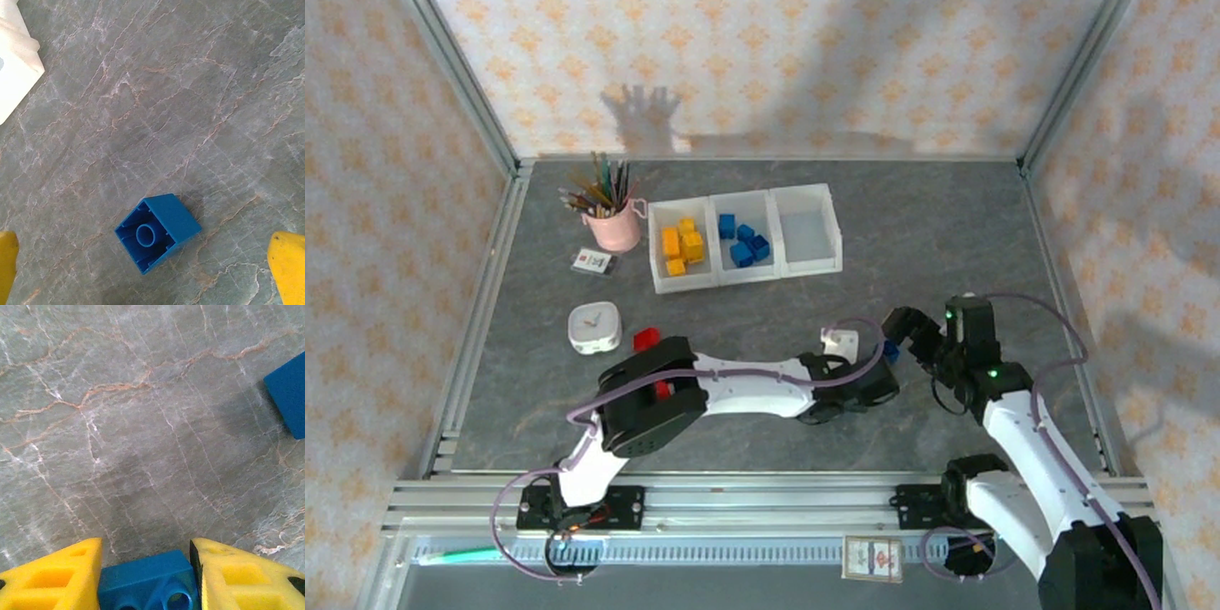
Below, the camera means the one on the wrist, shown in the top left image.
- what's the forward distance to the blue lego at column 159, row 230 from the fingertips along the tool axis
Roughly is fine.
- 4 cm
